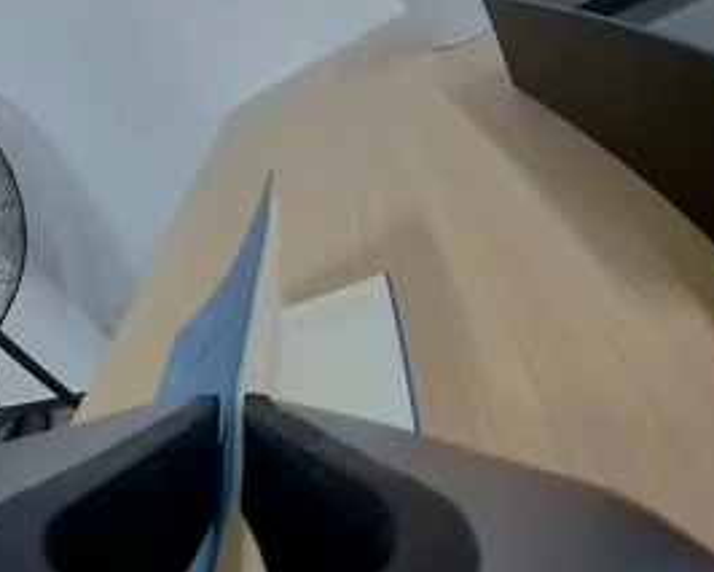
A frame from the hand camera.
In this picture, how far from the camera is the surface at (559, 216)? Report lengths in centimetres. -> 20.6
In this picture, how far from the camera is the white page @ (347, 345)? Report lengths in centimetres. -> 21.1
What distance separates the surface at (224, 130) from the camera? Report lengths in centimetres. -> 65.2
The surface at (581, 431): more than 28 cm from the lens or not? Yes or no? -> no
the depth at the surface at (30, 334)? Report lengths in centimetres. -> 119.1
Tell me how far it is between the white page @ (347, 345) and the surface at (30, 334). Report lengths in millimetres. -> 1532
